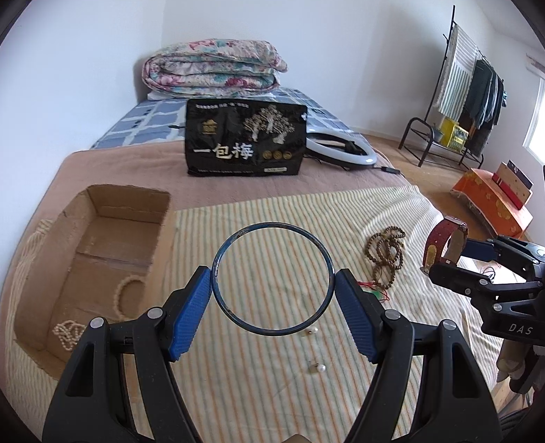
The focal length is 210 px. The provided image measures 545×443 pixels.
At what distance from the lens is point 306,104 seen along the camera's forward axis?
1.06 meters

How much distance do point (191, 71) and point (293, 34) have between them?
0.85 meters

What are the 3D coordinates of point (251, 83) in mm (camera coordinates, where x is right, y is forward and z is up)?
(-109, 943, 712)

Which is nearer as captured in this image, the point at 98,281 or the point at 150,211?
the point at 98,281

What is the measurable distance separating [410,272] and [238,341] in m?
0.28

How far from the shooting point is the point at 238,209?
34.4 cm

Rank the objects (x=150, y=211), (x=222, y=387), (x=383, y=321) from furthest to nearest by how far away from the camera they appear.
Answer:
(x=150, y=211)
(x=222, y=387)
(x=383, y=321)

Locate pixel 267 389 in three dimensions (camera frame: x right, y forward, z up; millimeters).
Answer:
(-5, 168, -170)

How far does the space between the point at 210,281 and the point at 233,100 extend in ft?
1.12

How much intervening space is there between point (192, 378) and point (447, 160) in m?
3.04

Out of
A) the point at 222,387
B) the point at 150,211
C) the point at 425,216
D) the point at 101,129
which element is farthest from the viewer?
the point at 101,129

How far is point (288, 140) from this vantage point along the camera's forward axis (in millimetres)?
399

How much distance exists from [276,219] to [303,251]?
2.73 inches

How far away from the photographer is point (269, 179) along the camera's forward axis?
1.395 feet

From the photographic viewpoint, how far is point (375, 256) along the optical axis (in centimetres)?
31.2

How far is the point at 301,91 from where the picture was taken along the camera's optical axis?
144.1 cm

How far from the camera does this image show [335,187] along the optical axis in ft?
1.45

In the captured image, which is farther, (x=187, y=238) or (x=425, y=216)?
(x=425, y=216)

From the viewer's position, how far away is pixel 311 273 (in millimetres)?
278

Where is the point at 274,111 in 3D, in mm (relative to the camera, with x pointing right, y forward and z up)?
(4, 366, 206)

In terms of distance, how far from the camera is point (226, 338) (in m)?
0.20

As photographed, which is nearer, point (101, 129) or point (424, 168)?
point (101, 129)

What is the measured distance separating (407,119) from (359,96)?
69.6cm
